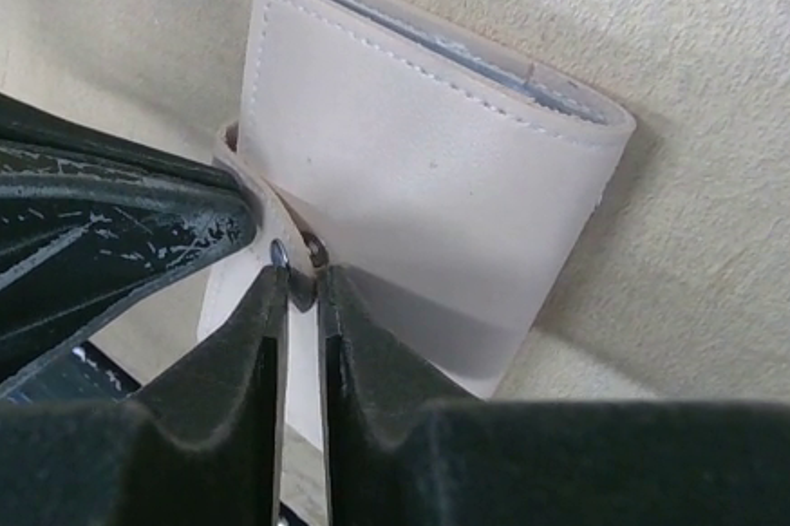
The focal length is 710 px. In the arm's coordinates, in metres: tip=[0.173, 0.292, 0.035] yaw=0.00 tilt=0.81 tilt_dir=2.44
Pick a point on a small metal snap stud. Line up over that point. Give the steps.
Small metal snap stud: pixel (279, 250)
Going straight down, the gripper lands at: (369, 239)
Error right in the picture ≈ -0.005 m
Error up in the picture ≈ 0.007 m
Picture right, in the arm's axes = (cos(yaw), sin(yaw)) = (cos(0.00), sin(0.00)) = (1.000, 0.000)
Picture up, in the arm's axes = (-sin(yaw), cos(yaw)) = (0.000, 1.000)
Move = error right × picture right + error up × picture up = -0.005 × (1.000, 0.000) + 0.007 × (0.000, 1.000) = (-0.005, 0.007) m
Target = tip + move = (0.173, 0.292) + (-0.005, 0.007) = (0.168, 0.299) m
Distance to move = √((-0.005)² + 0.007²) = 0.009 m
Lined up to begin with (within 0.02 m)? 0.009 < 0.02, so yes
